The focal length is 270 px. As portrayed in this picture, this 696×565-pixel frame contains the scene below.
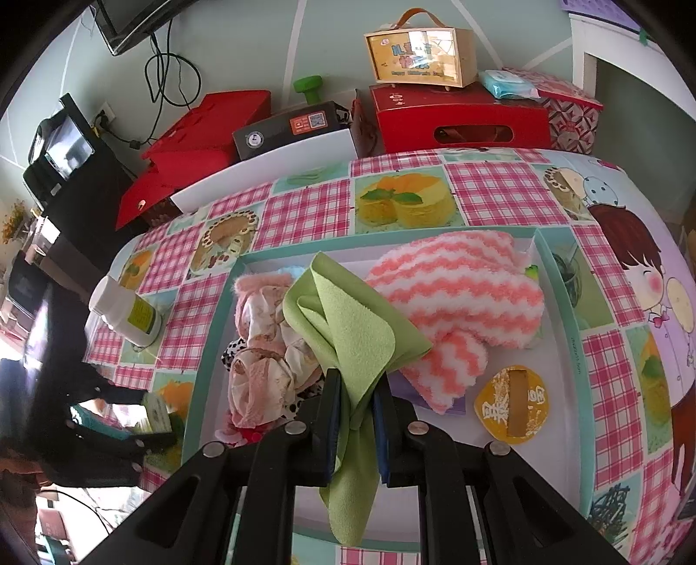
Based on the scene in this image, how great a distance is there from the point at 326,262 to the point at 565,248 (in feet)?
0.76

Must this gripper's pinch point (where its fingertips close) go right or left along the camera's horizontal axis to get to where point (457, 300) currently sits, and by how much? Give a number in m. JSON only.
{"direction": "right", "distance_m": 0.054}

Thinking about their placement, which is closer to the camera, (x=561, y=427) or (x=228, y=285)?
(x=561, y=427)

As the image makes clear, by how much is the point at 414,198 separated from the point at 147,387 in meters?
0.38

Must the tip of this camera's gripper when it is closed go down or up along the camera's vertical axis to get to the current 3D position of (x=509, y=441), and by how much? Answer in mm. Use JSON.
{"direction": "down", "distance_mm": 44}

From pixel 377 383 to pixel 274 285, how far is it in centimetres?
10.3

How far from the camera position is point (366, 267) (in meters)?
0.24

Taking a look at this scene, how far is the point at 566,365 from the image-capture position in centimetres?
14.3

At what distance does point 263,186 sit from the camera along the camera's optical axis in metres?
0.37

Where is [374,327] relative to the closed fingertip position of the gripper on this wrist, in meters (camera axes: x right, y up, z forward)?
(0.007, 0.028, -0.028)

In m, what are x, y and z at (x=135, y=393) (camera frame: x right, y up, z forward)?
(-0.208, -0.083, 0.184)

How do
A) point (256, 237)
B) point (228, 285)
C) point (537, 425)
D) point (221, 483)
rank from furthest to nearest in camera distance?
1. point (256, 237)
2. point (228, 285)
3. point (537, 425)
4. point (221, 483)

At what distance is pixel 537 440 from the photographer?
130 mm

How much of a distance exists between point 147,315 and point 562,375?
0.43 metres

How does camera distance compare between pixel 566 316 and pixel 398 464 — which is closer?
pixel 398 464

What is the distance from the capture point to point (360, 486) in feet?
0.31

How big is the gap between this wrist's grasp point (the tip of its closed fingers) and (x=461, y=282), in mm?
76

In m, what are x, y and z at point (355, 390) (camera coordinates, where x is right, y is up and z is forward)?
(0.001, -0.033, 0.101)

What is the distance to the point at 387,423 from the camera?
80 millimetres

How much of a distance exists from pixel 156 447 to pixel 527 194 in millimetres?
445

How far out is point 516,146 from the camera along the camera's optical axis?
1.136ft

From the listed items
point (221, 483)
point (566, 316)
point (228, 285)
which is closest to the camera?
point (221, 483)

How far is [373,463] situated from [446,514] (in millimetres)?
62

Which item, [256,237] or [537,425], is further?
[256,237]

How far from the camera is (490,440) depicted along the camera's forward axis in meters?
0.14

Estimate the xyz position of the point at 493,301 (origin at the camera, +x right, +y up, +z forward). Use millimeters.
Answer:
(77, 3, 132)

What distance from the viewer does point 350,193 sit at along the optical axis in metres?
0.30
